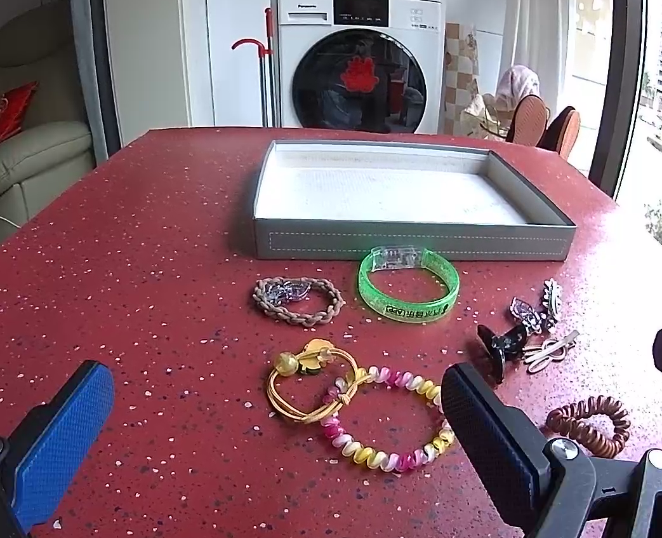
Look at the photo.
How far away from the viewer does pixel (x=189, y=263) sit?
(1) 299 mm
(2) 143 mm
(1)
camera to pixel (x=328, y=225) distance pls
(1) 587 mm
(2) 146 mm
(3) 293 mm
(3)
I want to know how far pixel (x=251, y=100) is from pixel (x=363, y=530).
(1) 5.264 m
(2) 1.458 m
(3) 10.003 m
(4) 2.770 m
(2)
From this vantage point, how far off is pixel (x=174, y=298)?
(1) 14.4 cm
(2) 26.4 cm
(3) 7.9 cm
(2)
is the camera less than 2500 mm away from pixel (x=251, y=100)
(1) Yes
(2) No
(1)
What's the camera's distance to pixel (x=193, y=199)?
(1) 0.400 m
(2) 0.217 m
(1)
